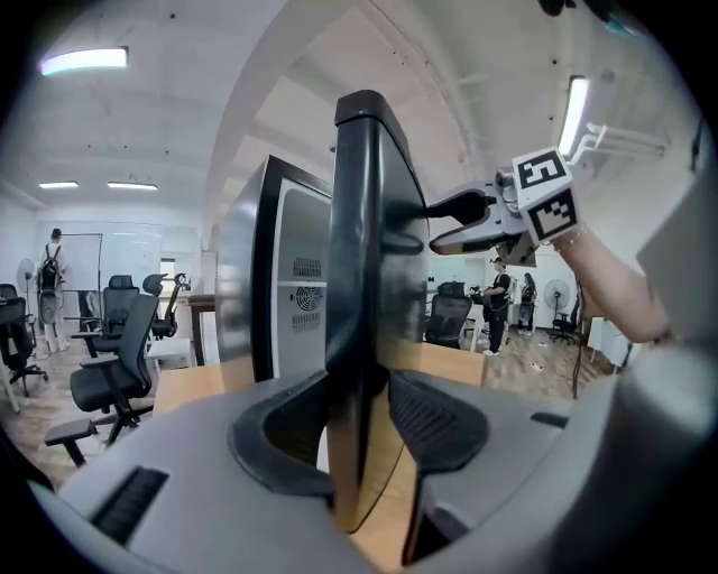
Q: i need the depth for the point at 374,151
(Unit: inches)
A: 3.7 in
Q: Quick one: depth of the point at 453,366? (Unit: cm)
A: 70.7 cm
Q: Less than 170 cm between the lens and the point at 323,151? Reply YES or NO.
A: NO
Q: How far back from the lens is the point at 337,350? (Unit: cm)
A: 9.8 cm
